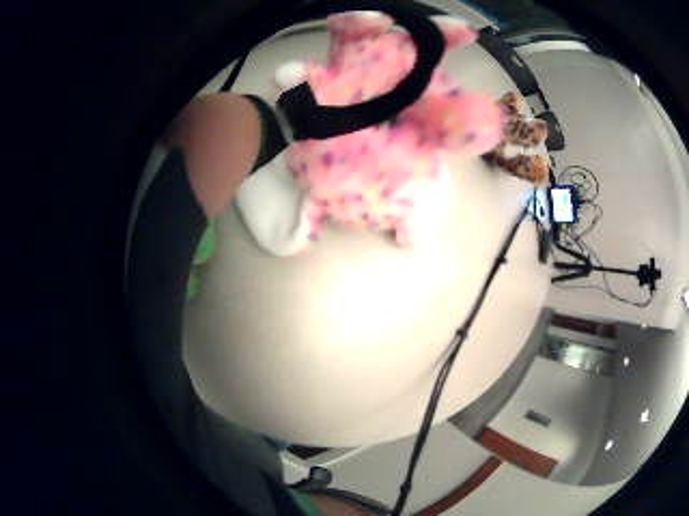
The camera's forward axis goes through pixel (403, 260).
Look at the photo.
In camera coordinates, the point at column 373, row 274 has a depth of 5.8 inches.
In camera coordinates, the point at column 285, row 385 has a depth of 4.2 inches.
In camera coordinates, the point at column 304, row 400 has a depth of 4.5 inches.
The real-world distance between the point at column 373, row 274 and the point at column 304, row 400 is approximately 5.8 inches.
